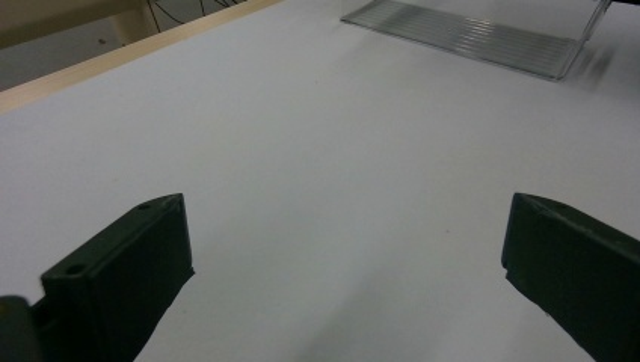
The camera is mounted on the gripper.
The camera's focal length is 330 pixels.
the point at (506, 331) observed depth: 156 millimeters
the point at (565, 145) rearward offset from the point at (332, 225): 45 millimeters
the point at (32, 217) distance from lens: 207 millimeters
lens-to-point at (344, 142) distance: 252 millimeters
